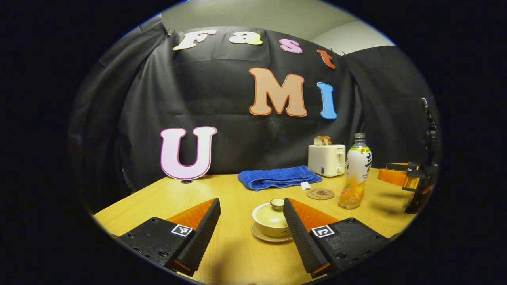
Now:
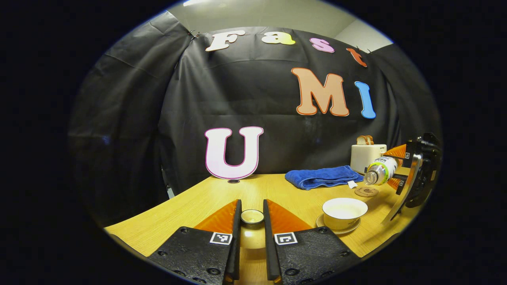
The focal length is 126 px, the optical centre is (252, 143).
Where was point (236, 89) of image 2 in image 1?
[193, 89]
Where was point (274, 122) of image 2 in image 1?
[228, 122]
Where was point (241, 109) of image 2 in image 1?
[196, 108]
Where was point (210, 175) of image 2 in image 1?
[164, 175]
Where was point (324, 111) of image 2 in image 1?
[279, 112]
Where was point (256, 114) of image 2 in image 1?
[210, 114]
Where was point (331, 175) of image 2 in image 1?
[283, 176]
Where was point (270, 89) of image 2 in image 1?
[225, 89]
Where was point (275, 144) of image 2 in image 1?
[228, 144]
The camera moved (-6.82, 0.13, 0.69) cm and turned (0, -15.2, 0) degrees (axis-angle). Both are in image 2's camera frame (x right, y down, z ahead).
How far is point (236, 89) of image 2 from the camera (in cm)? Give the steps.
In image 1: (193, 89)
Lens distortion: too large to triangulate
Estimated depth ~ 60.1 cm
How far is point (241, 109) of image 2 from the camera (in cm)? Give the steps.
In image 1: (196, 108)
Lens distortion: too large to triangulate
Estimated depth ~ 61.3 cm
